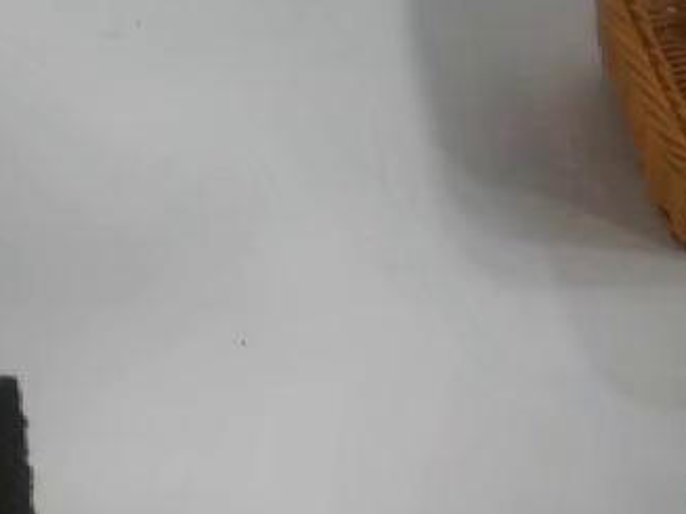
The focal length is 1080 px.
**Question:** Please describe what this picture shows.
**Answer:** The picture shows a mostly empty white surface with a few tiny dark specks, part of a brown woven basket at the upper right, and a dark object with a jagged edge at the lower left.

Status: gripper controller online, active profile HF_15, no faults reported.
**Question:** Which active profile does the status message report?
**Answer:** HF_15

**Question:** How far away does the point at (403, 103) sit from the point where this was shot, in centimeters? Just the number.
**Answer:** 50.9

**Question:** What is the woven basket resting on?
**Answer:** The basket appears to be resting on a white surface.

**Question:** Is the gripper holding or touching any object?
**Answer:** No object is visibly held or touched by the gripper.

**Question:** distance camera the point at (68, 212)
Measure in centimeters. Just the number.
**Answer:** 46.3

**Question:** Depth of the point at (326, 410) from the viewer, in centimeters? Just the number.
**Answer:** 40.9

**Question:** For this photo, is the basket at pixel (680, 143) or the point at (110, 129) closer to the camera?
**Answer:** basket at pixel (680, 143)

